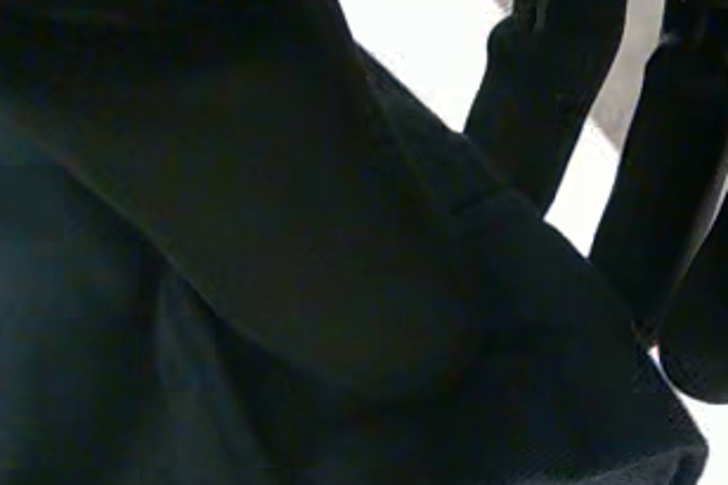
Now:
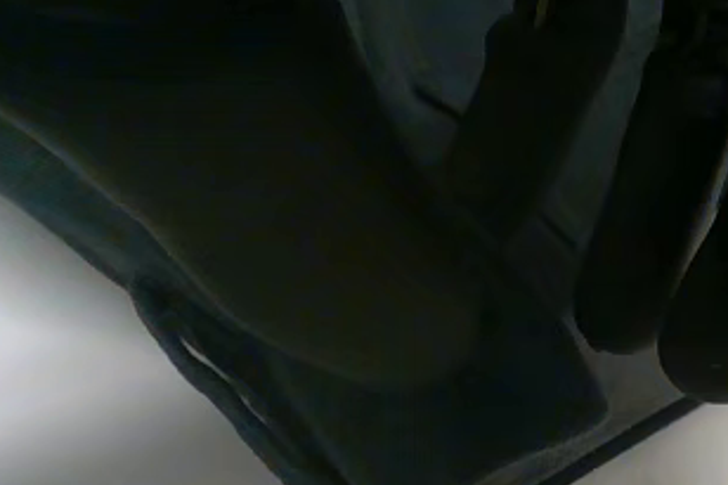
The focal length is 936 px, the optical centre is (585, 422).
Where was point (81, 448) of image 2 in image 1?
out of view
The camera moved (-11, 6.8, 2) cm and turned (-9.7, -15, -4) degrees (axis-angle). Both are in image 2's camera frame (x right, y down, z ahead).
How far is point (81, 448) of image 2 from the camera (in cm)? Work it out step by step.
In image 1: out of view, so can't triangulate
Depth by eye ≈ 15.3 cm
